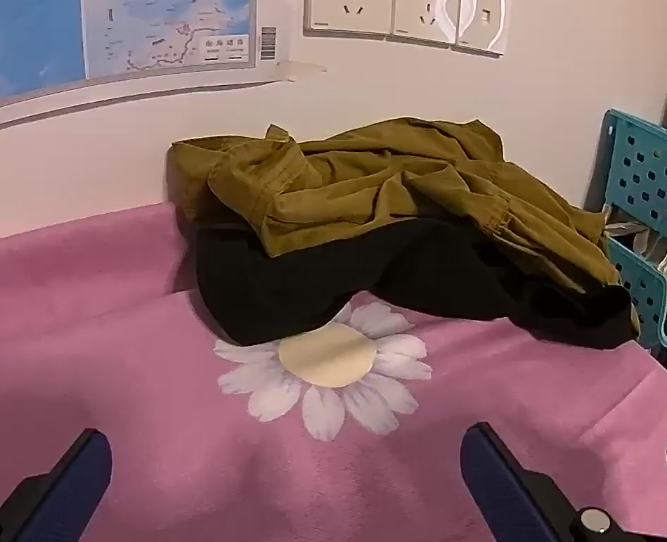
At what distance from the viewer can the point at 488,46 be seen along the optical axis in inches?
16.17

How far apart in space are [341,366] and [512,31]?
451 millimetres

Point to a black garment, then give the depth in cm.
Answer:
(388, 282), 28.2 cm

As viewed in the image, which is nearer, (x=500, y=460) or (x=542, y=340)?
(x=500, y=460)

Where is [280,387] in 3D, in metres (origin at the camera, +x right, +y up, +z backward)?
(-0.028, -0.063, -0.226)

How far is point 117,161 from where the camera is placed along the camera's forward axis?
0.953ft

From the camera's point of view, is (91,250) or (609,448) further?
(91,250)

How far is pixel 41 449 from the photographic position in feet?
0.543

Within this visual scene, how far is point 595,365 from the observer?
0.261 metres

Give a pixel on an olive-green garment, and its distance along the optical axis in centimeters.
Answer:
(395, 191), 30.4 centimeters

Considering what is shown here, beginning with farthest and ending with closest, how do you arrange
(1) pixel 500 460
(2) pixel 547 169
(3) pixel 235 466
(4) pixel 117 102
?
1. (2) pixel 547 169
2. (4) pixel 117 102
3. (3) pixel 235 466
4. (1) pixel 500 460

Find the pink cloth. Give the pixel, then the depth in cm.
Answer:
[212,528], 15.5 cm

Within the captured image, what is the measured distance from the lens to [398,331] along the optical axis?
0.272 meters

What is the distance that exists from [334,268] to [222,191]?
8.8 centimetres

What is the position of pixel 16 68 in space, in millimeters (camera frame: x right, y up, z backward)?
(-225, 158, -227)

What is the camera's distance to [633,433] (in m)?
0.211

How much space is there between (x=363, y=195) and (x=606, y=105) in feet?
1.911

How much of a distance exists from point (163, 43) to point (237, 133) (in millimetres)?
97

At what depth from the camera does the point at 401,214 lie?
299 millimetres

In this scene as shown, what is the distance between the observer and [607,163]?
2.097ft
